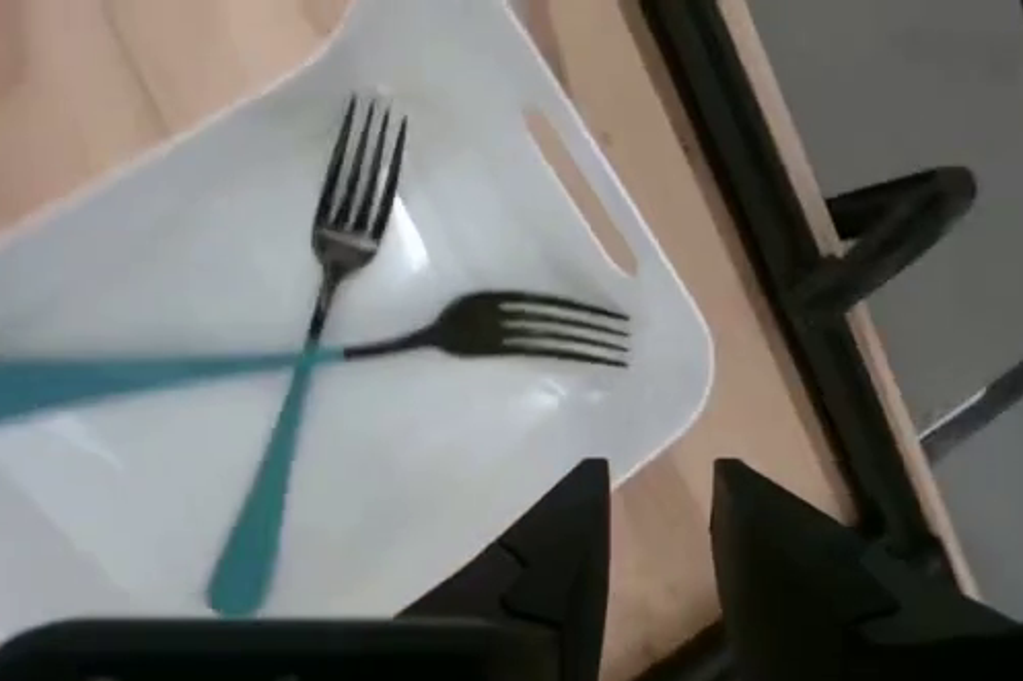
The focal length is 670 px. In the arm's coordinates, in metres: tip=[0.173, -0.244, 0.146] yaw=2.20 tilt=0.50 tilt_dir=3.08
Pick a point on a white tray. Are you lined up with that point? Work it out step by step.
White tray: at (85, 494)
Going straight down, the gripper lands at: (500, 427)
Error right in the picture ≈ -0.131 m
Error up in the picture ≈ -0.020 m
Picture right, in the arm's axes = (cos(yaw), sin(yaw)) = (cos(2.20), sin(2.20)) = (-0.589, 0.808)
Picture up, in the arm's axes = (-sin(yaw), cos(yaw)) = (-0.808, -0.589)
Move = error right × picture right + error up × picture up = -0.131 × (-0.589, 0.808) + (-0.020) × (-0.808, -0.589) = (0.093, -0.094) m
Target = tip + move = (0.173, -0.244) + (0.093, -0.094) = (0.266, -0.338) m
Length of the move = √(0.093² + (-0.094)²) = 0.132 m
Lined up (within 0.02 m)? 0.132 ≥ 0.02, so no
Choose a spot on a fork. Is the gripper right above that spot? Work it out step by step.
Fork: at (355, 204)
Going straight down, the gripper lands at: (500, 427)
Error right in the picture ≈ -0.052 m
Error up in the picture ≈ 0.077 m
Picture right, in the arm's axes = (cos(yaw), sin(yaw)) = (cos(2.20), sin(2.20)) = (-0.589, 0.808)
Picture up, in the arm's axes = (-sin(yaw), cos(yaw)) = (-0.808, -0.589)
Move = error right × picture right + error up × picture up = -0.052 × (-0.589, 0.808) + 0.077 × (-0.808, -0.589) = (-0.032, -0.087) m
Target = tip + move = (0.173, -0.244) + (-0.032, -0.087) = (0.141, -0.331) m
Length of the move = √((-0.032)² + (-0.087)²) = 0.093 m
Lined up (within 0.02 m)? 0.093 ≥ 0.02, so no
